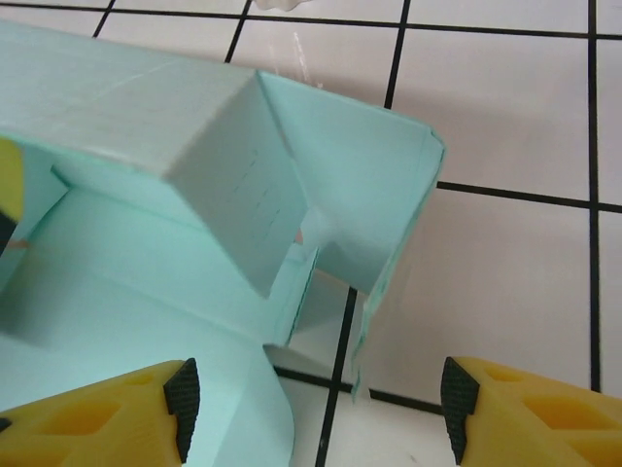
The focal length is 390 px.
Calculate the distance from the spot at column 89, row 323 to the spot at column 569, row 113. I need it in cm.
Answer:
~25.8 centimetres.
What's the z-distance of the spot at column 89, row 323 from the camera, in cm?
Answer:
~18.5 centimetres.
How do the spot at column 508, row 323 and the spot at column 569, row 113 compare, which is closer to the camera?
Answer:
The spot at column 508, row 323.
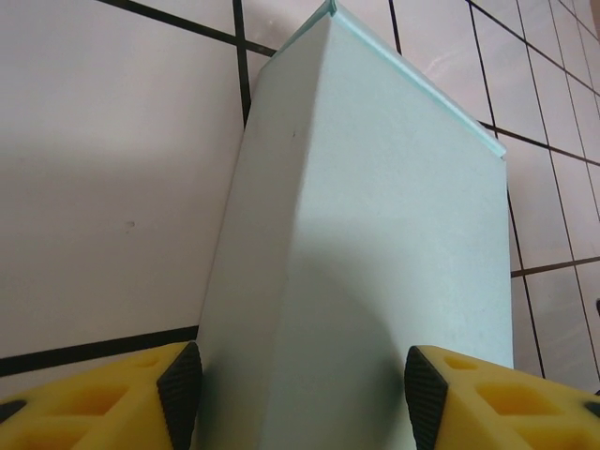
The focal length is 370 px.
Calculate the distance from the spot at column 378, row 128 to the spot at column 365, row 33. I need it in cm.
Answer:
~3.1 centimetres.
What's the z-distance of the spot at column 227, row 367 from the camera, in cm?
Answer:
~8.9 centimetres.
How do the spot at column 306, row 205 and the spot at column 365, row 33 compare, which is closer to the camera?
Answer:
The spot at column 306, row 205.
